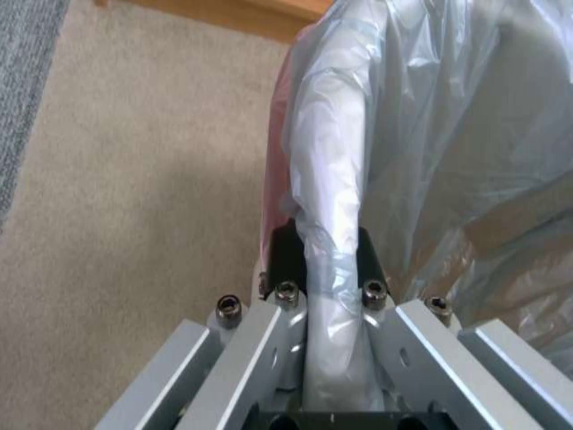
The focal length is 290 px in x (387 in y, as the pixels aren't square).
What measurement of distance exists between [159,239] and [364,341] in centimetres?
31.2

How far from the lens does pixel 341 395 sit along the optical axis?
92mm

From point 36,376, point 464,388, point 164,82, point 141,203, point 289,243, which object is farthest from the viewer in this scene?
point 164,82

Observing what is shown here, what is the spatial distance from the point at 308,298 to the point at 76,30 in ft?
1.528

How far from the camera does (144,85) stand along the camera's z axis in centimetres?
39.9

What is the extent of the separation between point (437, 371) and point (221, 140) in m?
0.374

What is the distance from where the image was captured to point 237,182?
0.396m

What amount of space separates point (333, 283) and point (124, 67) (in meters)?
0.419

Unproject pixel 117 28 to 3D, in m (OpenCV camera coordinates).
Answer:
(-0.240, -0.200, 0.410)

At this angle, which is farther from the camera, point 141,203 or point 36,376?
point 141,203

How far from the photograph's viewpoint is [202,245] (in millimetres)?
362

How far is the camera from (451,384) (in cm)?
6.7

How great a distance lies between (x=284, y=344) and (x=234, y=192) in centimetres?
31.0

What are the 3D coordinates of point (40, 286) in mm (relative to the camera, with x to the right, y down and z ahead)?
(-262, 56, 308)

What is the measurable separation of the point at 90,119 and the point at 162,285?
187mm

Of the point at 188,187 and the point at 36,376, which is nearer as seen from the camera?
the point at 36,376

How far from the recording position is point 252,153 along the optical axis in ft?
1.352

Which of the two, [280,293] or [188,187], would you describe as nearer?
[280,293]

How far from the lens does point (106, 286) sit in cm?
32.4

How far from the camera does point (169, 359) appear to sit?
7.8 cm

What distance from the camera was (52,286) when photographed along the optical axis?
31.0cm

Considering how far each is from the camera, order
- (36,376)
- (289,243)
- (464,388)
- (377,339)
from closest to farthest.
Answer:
(464,388) < (377,339) < (289,243) < (36,376)

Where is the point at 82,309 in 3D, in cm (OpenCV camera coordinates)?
(-22.0, 7.5, 31.2)
